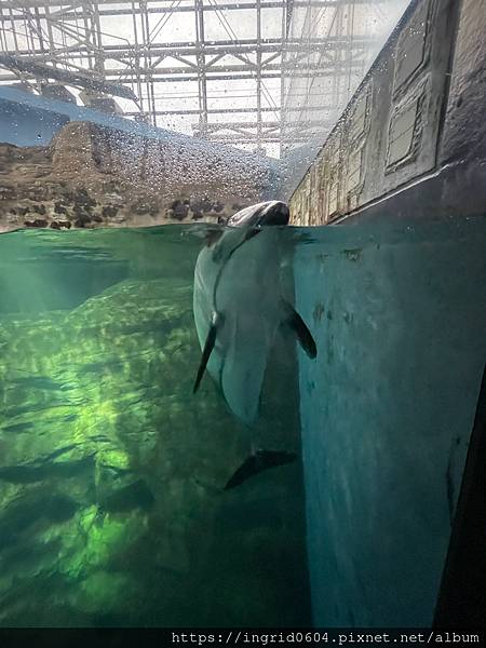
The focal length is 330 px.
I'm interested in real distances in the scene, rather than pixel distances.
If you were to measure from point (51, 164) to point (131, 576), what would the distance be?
189 inches

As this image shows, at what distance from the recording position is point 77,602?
368 cm

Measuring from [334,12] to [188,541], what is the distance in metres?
5.81

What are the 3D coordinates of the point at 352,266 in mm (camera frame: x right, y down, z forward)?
(968, -510, 2910)

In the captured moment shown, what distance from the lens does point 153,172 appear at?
3.51 meters

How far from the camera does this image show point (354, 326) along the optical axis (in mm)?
2695

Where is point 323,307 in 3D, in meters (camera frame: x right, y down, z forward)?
(0.97, -0.20, 3.95)

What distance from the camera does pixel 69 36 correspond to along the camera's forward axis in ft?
10.6

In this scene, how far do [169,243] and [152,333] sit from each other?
226 centimetres

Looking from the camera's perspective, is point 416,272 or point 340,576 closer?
point 416,272

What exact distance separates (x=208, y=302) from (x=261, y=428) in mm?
3198

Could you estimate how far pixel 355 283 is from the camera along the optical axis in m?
2.75

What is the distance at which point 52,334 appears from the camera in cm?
760

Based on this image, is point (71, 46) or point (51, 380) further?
point (51, 380)

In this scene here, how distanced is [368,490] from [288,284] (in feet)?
15.1

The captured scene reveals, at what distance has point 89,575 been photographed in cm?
392

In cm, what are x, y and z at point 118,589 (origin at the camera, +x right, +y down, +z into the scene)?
(-143, 305, 379)

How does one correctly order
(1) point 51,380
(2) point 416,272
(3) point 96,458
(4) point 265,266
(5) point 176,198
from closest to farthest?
1. (2) point 416,272
2. (4) point 265,266
3. (5) point 176,198
4. (3) point 96,458
5. (1) point 51,380

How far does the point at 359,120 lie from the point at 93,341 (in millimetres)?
6858

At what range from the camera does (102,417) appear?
6070 millimetres

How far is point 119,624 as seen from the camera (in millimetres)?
3527

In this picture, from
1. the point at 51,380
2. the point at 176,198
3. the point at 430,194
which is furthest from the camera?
the point at 51,380

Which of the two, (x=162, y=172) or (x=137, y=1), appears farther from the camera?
(x=162, y=172)
